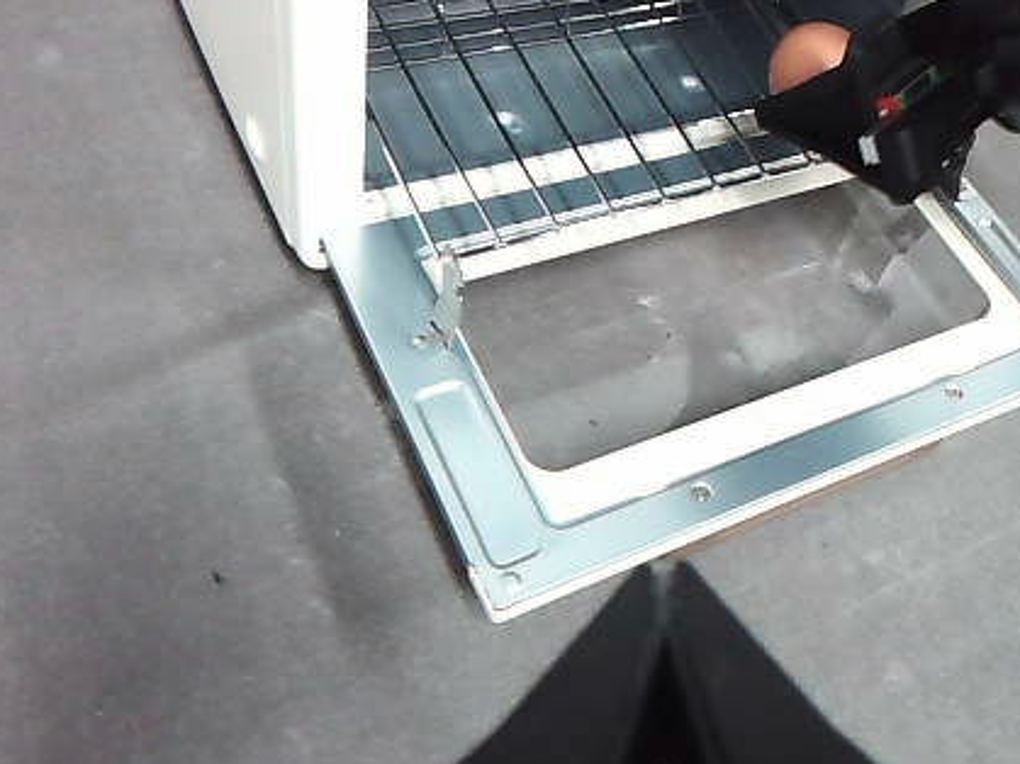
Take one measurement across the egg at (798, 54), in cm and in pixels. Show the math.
Physical size ≈ 3.6 cm
Edge pixels: (771, 69), (846, 29)
Apparent size = √((846 - 771)² + (69 - 29)²) = 85 px
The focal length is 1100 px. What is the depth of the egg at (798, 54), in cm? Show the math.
Depth = focal length × physical size / apparent size = 1100 × 3.6 / 85 = 46.6 cm
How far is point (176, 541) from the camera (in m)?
0.376
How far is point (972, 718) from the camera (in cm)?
41.0
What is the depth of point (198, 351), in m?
0.420
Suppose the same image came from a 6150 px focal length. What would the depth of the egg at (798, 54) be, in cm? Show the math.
Depth = focal length × physical size / apparent size = 6150 × 3.6 / 85 = 260.5 cm
